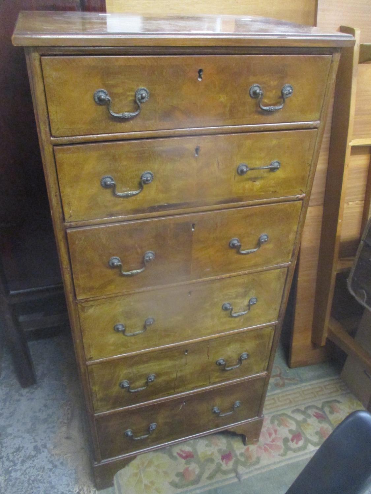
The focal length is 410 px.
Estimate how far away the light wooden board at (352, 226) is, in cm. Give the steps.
Edges: (354, 201), (349, 257)
Real size: about 22.0 cm
Size in pixels = sqrt((354 - 349)^2 + (257 - 201)^2) = 56 px
Depth = focal length * real size / size in pixels = 410 * 22.0 / 56 = 161.1 cm
